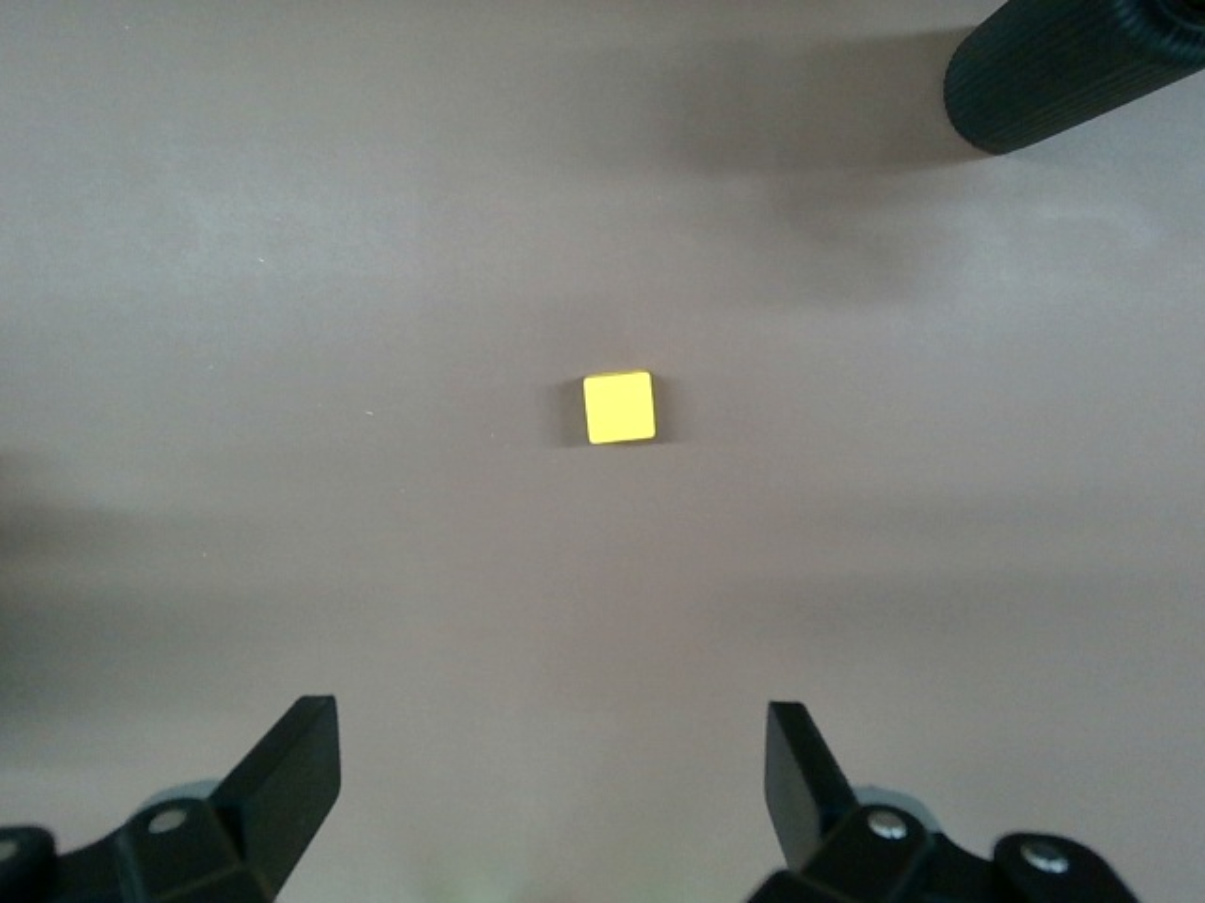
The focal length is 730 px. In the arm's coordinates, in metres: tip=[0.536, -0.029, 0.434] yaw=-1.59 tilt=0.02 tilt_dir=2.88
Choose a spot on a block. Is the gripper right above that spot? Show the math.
Block: at (620, 407)
Where the gripper would land: (591, 454)
Error right in the picture ≈ 0.023 m
Error up in the picture ≈ 0.041 m
Picture right, in the arm's axes = (cos(yaw), sin(yaw)) = (cos(-1.59), sin(-1.59)) = (-0.019, -1.000)
Picture up, in the arm's axes = (-sin(yaw), cos(yaw)) = (1.000, -0.019)
Move = error right · picture right + error up · picture up = 0.023 · (-0.019, -1.000) + 0.041 · (1.000, -0.019) = (0.041, -0.024) m
New position = tip + move = (0.536, -0.029) + (0.041, -0.024) = (0.577, -0.053) m
Distance to move = √(0.041² + (-0.024)²) = 0.048 m
Lined up (within 0.02 m)? 0.048 ≥ 0.02, so no
